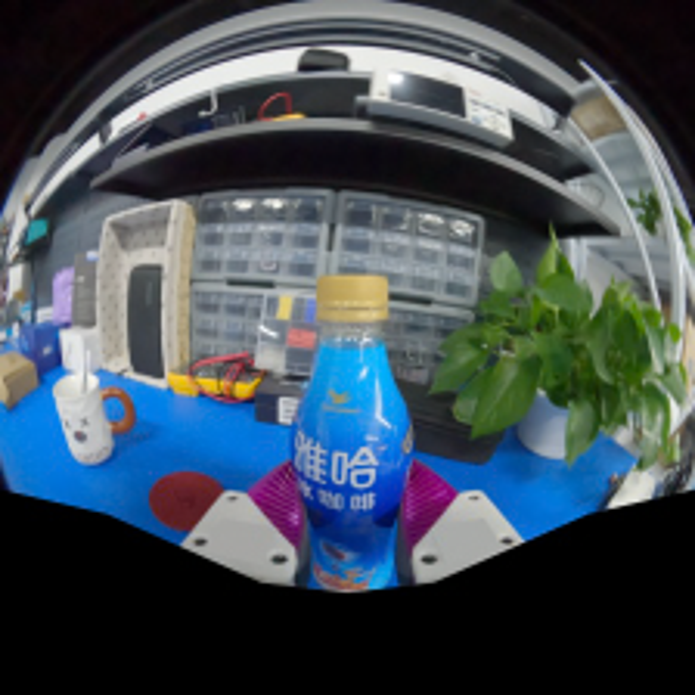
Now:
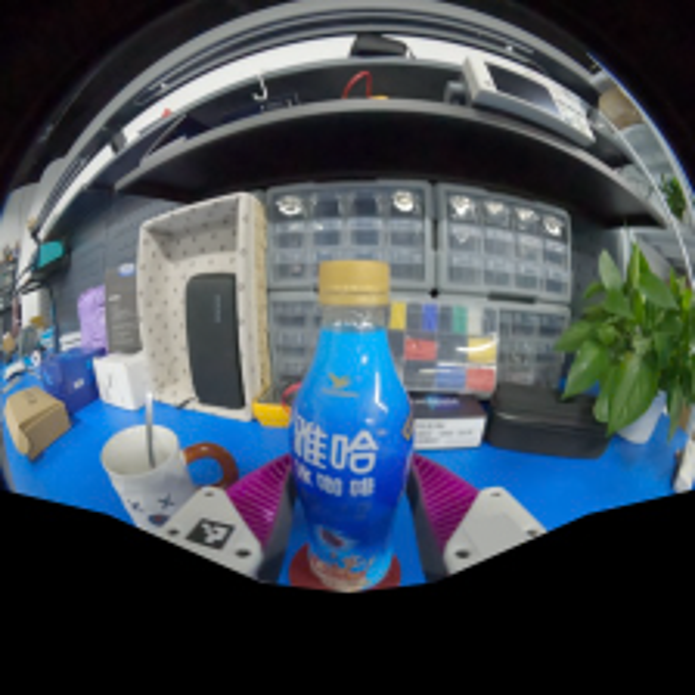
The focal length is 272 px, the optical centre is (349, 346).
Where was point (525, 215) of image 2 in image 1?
[429, 219]
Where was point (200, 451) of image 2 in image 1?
[112, 392]
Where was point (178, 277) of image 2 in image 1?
[129, 265]
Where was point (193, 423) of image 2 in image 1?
[128, 388]
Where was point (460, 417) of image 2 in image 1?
hidden
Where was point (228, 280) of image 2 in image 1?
[156, 271]
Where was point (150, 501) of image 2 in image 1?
[75, 419]
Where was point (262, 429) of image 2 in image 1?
[174, 396]
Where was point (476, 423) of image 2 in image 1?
hidden
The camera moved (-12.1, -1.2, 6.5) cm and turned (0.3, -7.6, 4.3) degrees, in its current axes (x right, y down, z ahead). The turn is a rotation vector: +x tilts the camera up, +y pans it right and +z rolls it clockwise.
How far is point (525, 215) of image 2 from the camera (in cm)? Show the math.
In image 1: (429, 219)
Lens distortion: too large to triangulate
Depth by eye ≈ 35.0 cm
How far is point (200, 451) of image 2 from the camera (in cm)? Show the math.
In image 1: (112, 392)
Lens distortion: too large to triangulate
Depth by eye ≈ 19.6 cm
